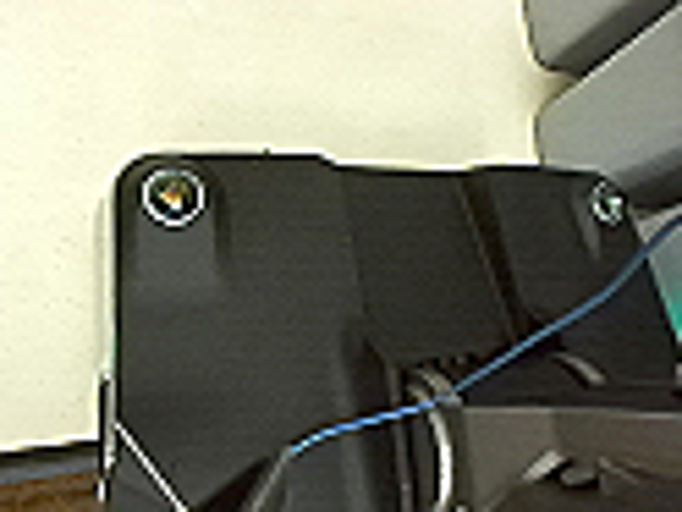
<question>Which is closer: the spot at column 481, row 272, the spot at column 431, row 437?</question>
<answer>The spot at column 431, row 437.</answer>
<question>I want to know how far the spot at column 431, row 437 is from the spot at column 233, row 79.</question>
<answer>0.670 metres.</answer>
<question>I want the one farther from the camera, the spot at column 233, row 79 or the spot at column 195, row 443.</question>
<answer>The spot at column 233, row 79.</answer>
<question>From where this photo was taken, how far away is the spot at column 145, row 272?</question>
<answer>0.445 metres.</answer>
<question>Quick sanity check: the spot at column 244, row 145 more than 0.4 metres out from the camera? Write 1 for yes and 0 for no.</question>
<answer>1</answer>
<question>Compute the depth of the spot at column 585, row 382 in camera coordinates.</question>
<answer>0.427 metres.</answer>
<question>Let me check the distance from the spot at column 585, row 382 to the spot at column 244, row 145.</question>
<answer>0.605 metres.</answer>
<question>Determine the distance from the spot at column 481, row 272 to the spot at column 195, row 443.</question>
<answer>0.363 metres.</answer>
